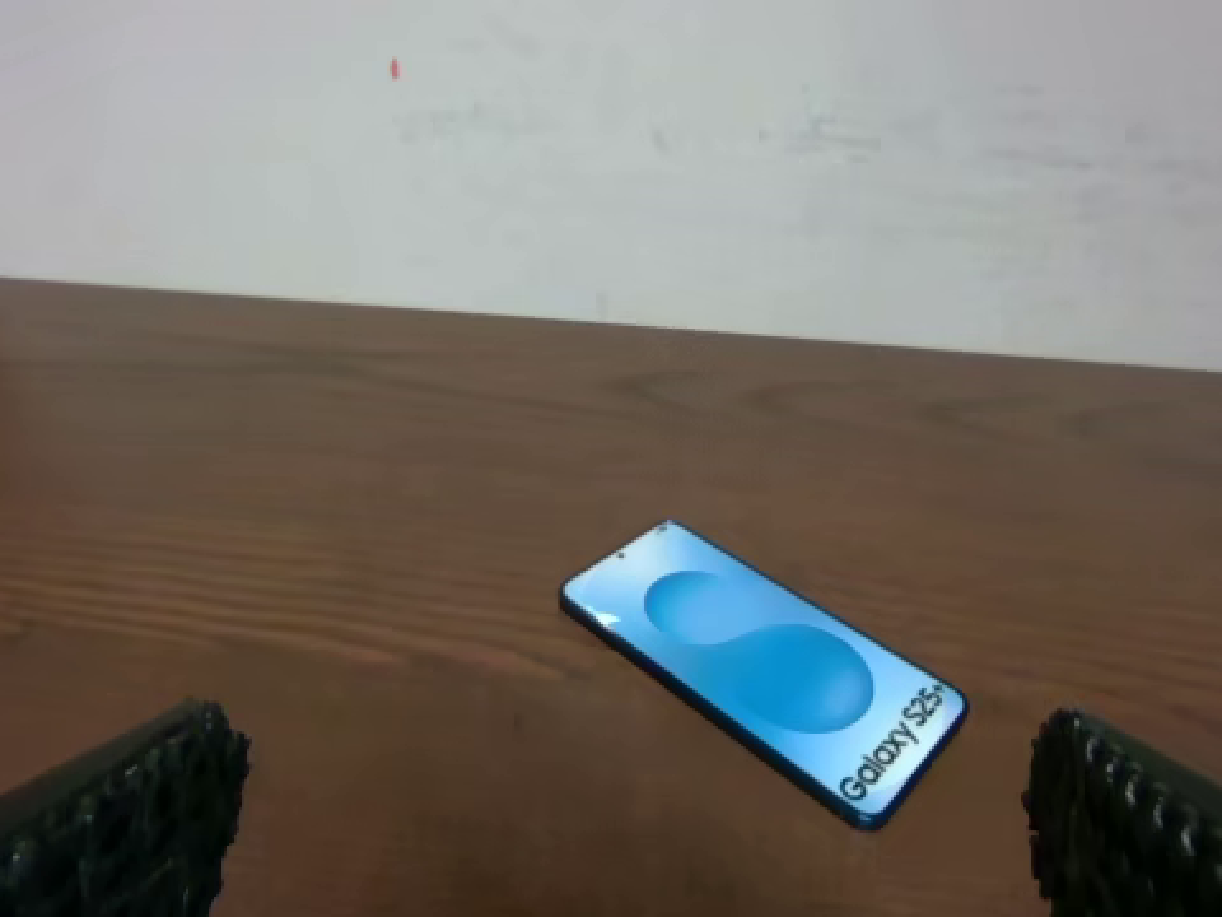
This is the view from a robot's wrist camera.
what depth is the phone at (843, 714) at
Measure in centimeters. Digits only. 30.4
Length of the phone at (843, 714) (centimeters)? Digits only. 15.4
